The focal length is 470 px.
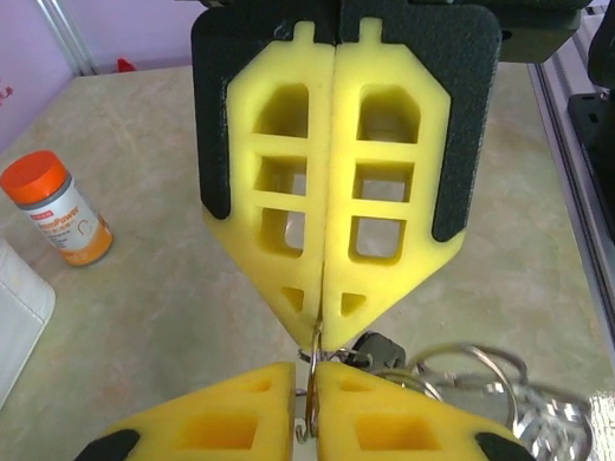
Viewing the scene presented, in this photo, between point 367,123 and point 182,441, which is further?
point 367,123

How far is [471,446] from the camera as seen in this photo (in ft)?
0.206

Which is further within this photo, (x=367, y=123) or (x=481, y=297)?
(x=481, y=297)

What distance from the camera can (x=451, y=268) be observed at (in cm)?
37.4

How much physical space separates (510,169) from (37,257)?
1.587ft

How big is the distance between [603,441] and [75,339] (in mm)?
392

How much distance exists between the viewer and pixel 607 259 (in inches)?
14.05

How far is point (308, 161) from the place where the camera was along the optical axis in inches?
3.35

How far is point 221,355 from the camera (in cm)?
36.1

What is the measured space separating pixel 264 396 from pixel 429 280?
0.313 metres

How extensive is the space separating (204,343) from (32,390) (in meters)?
0.143

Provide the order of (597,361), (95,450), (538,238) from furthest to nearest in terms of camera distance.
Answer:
1. (538,238)
2. (597,361)
3. (95,450)

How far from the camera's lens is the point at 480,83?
75 mm

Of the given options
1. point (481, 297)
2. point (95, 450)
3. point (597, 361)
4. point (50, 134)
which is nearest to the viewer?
point (95, 450)

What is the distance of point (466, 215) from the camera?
0.275 feet

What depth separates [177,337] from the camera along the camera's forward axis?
0.380 m

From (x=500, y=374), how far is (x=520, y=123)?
0.290 meters

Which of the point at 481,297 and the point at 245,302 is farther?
the point at 245,302

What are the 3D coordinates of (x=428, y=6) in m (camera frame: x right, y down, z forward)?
(0.019, -0.036, 0.073)

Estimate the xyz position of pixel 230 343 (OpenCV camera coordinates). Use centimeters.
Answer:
(-6.1, 8.8, 36.7)

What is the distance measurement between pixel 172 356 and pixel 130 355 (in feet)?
0.122

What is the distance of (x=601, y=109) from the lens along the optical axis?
459 millimetres

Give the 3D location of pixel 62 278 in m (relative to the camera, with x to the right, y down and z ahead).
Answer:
(-0.241, 0.047, 0.451)
